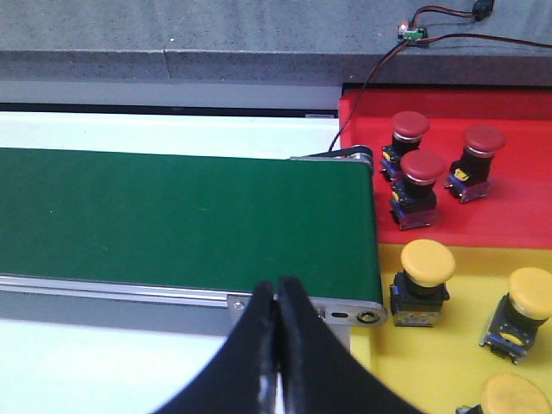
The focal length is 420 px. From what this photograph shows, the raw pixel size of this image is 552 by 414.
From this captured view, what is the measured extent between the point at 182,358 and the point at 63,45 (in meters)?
0.410

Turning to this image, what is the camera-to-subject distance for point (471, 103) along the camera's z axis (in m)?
0.532

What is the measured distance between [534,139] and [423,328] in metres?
0.309

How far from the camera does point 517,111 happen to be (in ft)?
1.752

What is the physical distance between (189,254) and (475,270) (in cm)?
25.1

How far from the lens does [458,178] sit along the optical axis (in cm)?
42.3

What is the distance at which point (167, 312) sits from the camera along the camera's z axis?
14.48 inches

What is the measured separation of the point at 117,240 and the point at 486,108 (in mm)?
459

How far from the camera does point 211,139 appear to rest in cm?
54.5

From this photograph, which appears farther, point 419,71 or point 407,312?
point 419,71

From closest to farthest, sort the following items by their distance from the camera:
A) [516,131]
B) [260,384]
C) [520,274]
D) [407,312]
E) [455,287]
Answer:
[260,384]
[520,274]
[407,312]
[455,287]
[516,131]

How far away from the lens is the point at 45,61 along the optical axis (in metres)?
0.530

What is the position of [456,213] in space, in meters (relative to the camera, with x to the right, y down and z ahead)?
(0.187, 0.017, 0.435)

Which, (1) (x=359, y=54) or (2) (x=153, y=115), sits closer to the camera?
(1) (x=359, y=54)

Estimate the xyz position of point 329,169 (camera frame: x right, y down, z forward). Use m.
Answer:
(0.052, -0.026, 0.394)

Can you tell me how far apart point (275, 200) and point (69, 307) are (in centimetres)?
20.6

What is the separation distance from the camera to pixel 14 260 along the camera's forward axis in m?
0.330

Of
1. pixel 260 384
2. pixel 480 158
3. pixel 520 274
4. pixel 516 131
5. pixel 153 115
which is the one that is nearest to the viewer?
pixel 260 384

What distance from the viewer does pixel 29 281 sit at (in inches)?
12.60

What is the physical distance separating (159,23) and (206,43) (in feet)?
0.299

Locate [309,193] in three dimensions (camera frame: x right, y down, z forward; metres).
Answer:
(0.032, -0.003, 0.373)

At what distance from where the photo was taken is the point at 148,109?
601 mm

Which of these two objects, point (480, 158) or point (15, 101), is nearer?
point (480, 158)
